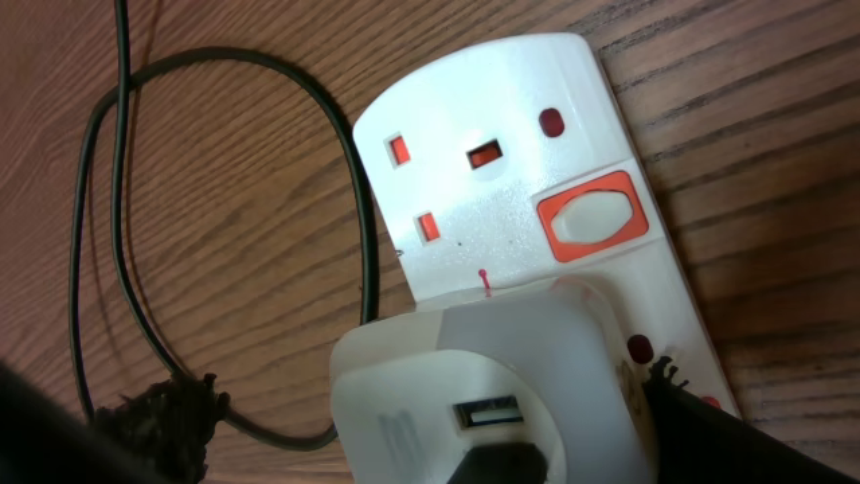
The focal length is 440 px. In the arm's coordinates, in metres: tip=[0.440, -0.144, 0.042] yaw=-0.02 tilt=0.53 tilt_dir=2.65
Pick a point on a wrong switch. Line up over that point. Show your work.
Wrong switch: at (589, 221)
Spot straight below the gripper: (425, 400)
Error right in the picture ≈ 0.027 m
Error up in the picture ≈ 0.038 m
Picture right, in the arm's axes = (cos(yaw), sin(yaw)) = (cos(-0.02), sin(-0.02)) = (1.000, -0.020)
Picture up, in the arm's axes = (-sin(yaw), cos(yaw)) = (0.020, 1.000)
Move = error right * picture right + error up * picture up = 0.027 * (1.000, -0.020) + 0.038 * (0.020, 1.000) = (0.028, 0.037) m
New position = tip + move = (0.440, -0.144) + (0.028, 0.037) = (0.468, -0.107) m
Length of the move = sqrt(0.028^2 + 0.037^2) = 0.046 m
Lined up to begin with (within 0.02 m)? 0.046 >= 0.02, so no
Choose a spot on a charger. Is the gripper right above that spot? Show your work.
Charger: at (519, 347)
Spot straight below the gripper: (425, 400)
Error right in the picture ≈ 0.022 m
Error up in the picture ≈ 0.019 m
Picture right, in the arm's axes = (cos(yaw), sin(yaw)) = (cos(-0.02), sin(-0.02)) = (1.000, -0.020)
Picture up, in the arm's axes = (-sin(yaw), cos(yaw)) = (0.020, 1.000)
Move = error right * picture right + error up * picture up = 0.022 * (1.000, -0.020) + 0.019 * (0.020, 1.000) = (0.022, 0.019) m
New position = tip + move = (0.440, -0.144) + (0.022, 0.019) = (0.462, -0.125) m
Length of the move = sqrt(0.022^2 + 0.019^2) = 0.029 m
Lined up (within 0.02 m)? 0.029 >= 0.02, so no
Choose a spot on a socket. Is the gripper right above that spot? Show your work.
Socket: at (511, 93)
Spot straight below the gripper: (425, 400)
Error right in the picture ≈ 0.009 m
Error up in the picture ≈ 0.066 m
Picture right, in the arm's axes = (cos(yaw), sin(yaw)) = (cos(-0.02), sin(-0.02)) = (1.000, -0.020)
Picture up, in the arm's axes = (-sin(yaw), cos(yaw)) = (0.020, 1.000)
Move = error right * picture right + error up * picture up = 0.009 * (1.000, -0.020) + 0.066 * (0.020, 1.000) = (0.010, 0.066) m
New position = tip + move = (0.440, -0.144) + (0.010, 0.066) = (0.450, -0.078) m
Length of the move = sqrt(0.010^2 + 0.066^2) = 0.067 m
Lined up (within 0.02 m)? 0.067 >= 0.02, so no
